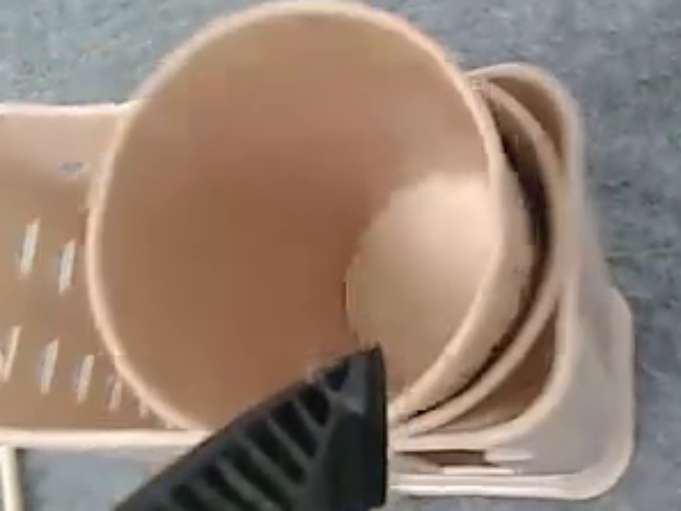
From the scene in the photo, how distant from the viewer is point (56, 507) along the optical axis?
1.339ft

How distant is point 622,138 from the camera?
1.161 ft

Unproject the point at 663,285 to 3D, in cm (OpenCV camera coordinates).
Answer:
(10.6, 1.0, 33.6)

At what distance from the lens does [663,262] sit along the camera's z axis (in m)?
0.338

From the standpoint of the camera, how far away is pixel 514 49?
0.381 m

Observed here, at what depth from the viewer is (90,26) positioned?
1.506ft

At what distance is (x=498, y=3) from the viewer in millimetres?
389

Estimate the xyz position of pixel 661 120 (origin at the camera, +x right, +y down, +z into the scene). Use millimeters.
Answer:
(111, -47, 349)

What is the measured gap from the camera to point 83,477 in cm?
40.8

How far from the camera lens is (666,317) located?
334mm

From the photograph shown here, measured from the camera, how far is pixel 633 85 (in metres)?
0.357
